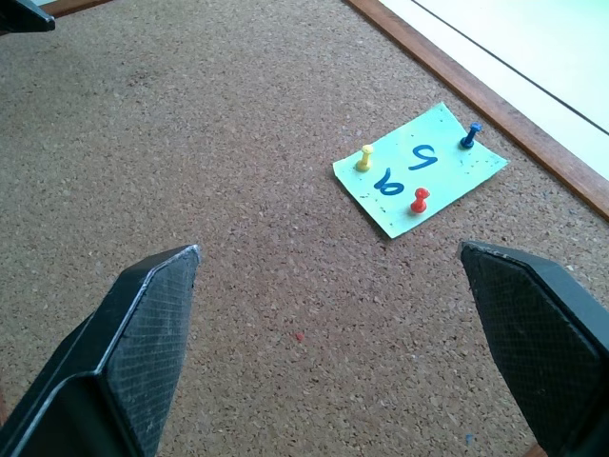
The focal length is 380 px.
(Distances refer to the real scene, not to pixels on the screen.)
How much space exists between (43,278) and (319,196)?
0.137m

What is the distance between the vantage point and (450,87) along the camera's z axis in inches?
8.98

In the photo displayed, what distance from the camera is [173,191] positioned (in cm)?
19.4

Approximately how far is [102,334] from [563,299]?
80 millimetres

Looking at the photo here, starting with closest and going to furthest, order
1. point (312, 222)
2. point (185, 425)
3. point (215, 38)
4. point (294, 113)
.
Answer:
point (185, 425)
point (312, 222)
point (294, 113)
point (215, 38)

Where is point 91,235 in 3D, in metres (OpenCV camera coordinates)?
(-0.103, 0.003, 0.183)

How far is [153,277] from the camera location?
2.95 inches

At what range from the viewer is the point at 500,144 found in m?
0.205

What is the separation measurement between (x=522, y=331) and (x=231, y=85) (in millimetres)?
214

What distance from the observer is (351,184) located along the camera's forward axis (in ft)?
0.634

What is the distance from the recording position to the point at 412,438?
13.7 centimetres

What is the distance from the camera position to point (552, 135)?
0.218 m

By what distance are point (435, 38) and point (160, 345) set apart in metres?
0.281

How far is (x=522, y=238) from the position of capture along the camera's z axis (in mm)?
176

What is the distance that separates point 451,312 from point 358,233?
2.13 inches

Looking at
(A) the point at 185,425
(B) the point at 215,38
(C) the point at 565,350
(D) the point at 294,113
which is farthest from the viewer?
(B) the point at 215,38

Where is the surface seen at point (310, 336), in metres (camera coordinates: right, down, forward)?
(0.005, 0.045, 0.156)

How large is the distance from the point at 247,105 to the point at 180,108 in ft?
0.134

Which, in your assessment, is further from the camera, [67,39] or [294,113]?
[67,39]

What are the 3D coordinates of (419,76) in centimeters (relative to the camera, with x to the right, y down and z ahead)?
(7.5, -9.6, 23.4)

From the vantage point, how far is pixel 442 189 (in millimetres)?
190

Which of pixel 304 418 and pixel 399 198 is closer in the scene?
pixel 304 418
